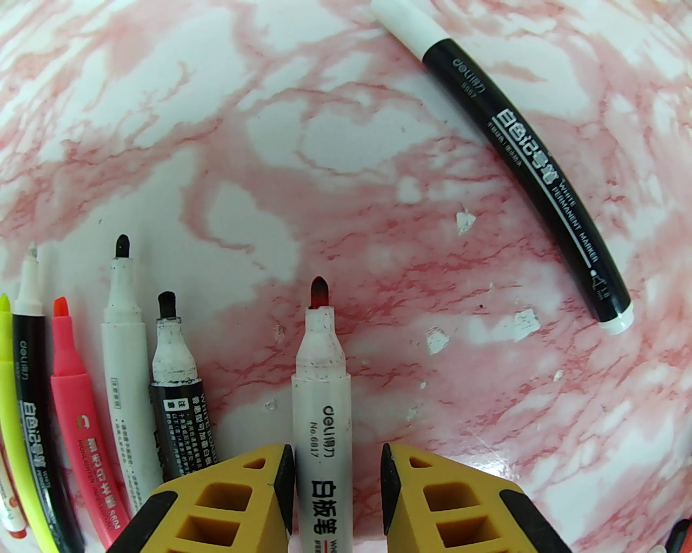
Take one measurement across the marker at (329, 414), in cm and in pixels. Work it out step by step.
Actual span ≈ 1.5 cm
Edges: (293, 415), (351, 414)
Span in pixels = √((351 - 293)² + (415 - 414)²) = 58 px
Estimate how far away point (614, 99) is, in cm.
11.0
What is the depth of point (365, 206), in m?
0.105
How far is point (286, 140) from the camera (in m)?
0.107
